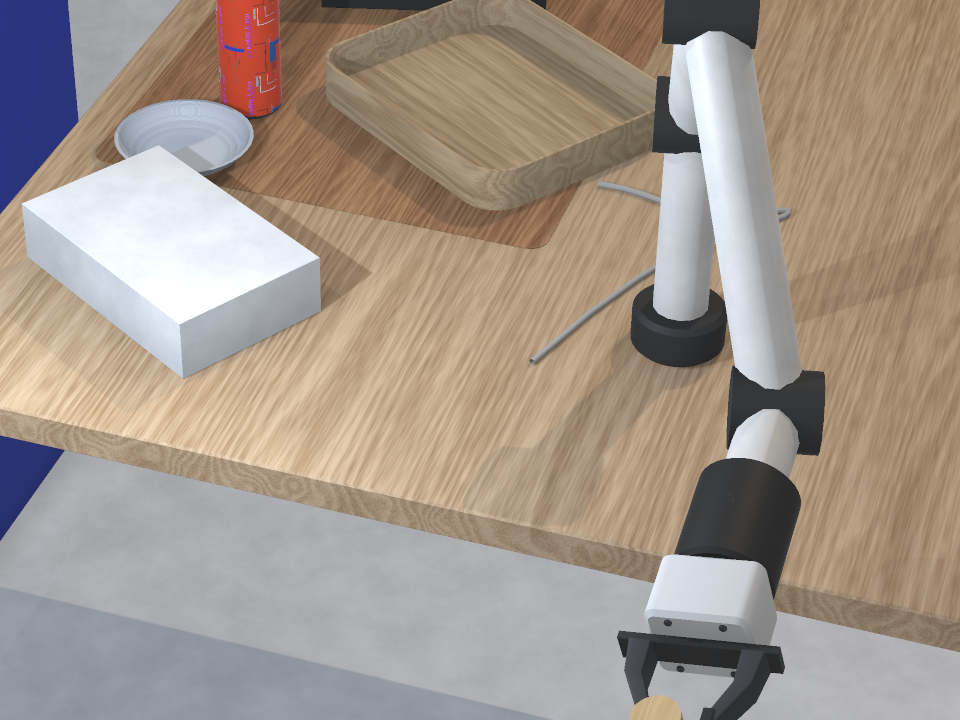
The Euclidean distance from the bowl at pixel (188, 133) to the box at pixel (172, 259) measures 0.25 meters.
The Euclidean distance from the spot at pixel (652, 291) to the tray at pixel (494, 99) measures 0.34 meters.
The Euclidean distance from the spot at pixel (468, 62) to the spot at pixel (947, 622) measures 0.77 meters.
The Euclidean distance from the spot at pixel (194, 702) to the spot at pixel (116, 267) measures 0.89 meters.
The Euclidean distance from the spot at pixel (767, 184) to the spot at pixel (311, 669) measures 1.24 meters.
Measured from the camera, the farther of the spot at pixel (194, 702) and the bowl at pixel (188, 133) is the spot at pixel (194, 702).
